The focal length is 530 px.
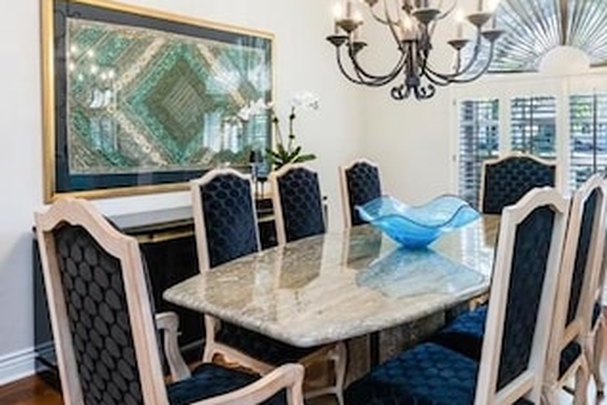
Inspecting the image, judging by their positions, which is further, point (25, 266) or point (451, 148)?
point (451, 148)

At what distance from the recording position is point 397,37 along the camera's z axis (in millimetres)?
2511

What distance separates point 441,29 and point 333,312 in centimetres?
351

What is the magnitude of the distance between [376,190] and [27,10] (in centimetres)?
229

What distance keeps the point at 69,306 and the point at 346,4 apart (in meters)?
1.76

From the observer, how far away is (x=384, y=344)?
7.92 feet

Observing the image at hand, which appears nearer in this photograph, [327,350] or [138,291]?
[138,291]

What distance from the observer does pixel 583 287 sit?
206 centimetres

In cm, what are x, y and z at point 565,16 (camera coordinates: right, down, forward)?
(201, -143, 388)

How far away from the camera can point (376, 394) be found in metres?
1.74

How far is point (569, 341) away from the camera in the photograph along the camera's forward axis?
2.06 meters

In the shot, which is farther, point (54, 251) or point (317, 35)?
point (317, 35)

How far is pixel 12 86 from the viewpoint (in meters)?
2.71

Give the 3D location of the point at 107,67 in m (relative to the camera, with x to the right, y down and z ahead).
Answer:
(-1.16, -0.81, 3.05)

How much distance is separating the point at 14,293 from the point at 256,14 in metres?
2.51

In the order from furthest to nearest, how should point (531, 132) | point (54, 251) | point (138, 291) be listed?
point (531, 132) → point (54, 251) → point (138, 291)

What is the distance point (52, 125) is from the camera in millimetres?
2859

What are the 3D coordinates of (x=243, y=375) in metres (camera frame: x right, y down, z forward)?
(-0.19, 0.54, 1.77)

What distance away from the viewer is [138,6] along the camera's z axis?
3166mm

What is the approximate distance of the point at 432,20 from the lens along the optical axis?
2.16 meters

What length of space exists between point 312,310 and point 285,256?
0.71 meters

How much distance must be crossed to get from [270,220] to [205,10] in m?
1.54

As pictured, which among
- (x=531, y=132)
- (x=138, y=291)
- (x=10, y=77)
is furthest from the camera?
(x=531, y=132)
